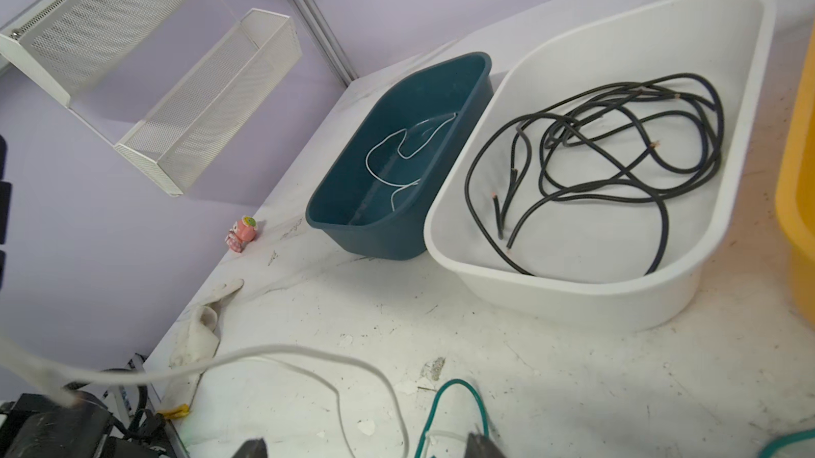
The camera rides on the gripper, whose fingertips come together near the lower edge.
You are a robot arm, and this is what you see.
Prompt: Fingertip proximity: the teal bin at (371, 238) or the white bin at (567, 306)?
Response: The white bin, it's closer.

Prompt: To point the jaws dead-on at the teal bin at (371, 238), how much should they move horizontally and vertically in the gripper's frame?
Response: To line the gripper up with the teal bin at (371, 238) in its own frame, it should move 12 mm right and 41 mm down.

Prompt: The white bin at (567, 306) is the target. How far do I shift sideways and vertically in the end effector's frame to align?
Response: The gripper should go 118 mm right and 23 mm down.

